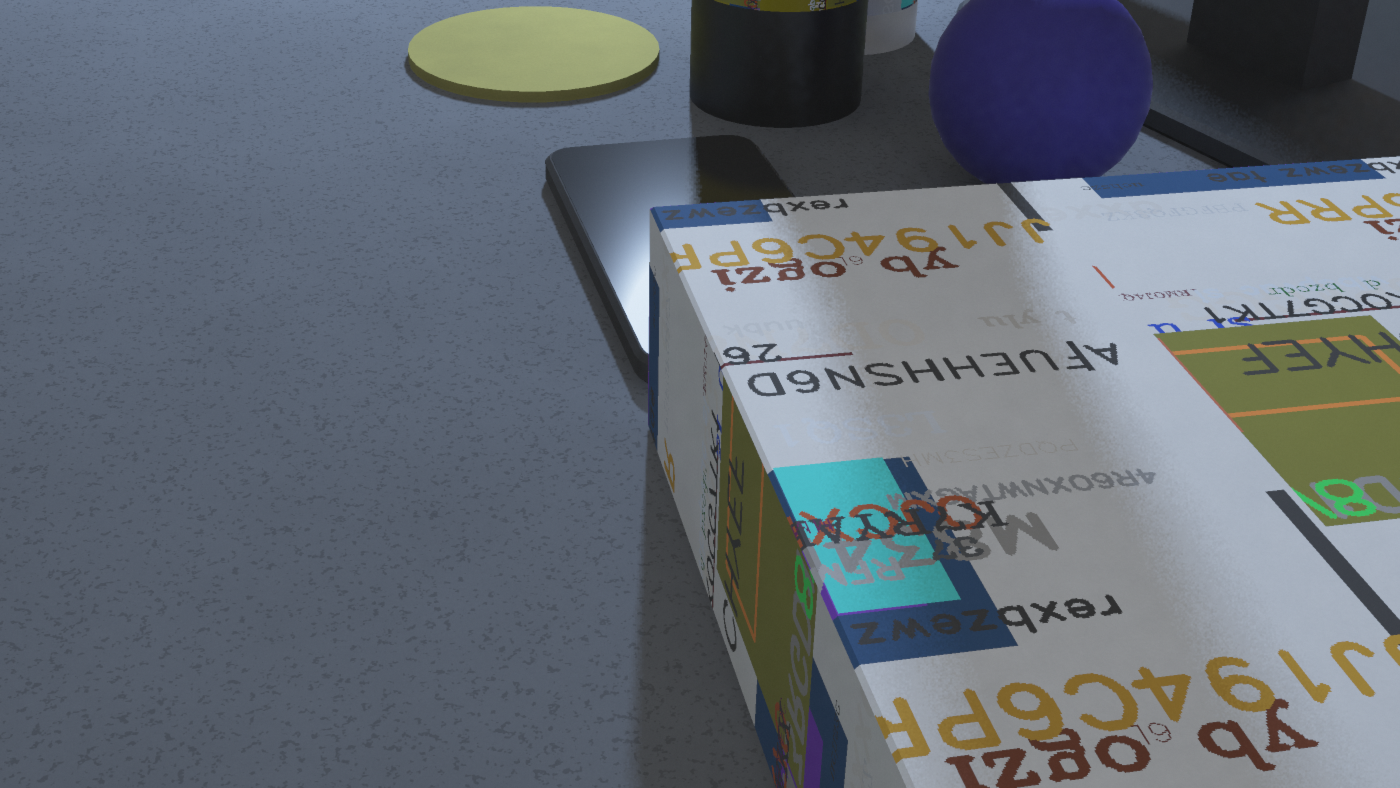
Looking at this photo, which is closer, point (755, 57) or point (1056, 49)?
point (1056, 49)

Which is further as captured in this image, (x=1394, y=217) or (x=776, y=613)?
(x=1394, y=217)

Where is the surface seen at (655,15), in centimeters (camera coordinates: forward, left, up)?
(68.1, 1.7, 14.8)

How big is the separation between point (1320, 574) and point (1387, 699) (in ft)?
0.10

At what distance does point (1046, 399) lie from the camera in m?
0.32

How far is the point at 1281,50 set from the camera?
601mm

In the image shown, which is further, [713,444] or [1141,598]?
[713,444]

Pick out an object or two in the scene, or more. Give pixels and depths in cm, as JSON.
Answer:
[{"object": "ball", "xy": [1040, 88], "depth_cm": 49.8}]

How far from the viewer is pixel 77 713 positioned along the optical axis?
32.7cm

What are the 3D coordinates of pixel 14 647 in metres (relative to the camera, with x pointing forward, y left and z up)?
(0.343, 0.135, -0.050)

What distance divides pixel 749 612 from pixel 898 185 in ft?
0.83

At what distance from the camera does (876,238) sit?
0.38 metres

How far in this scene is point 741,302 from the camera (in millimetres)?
350

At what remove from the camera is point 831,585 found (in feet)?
0.89

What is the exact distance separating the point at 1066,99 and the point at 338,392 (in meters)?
0.22

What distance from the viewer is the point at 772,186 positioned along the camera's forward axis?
1.714 ft

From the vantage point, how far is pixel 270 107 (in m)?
0.59
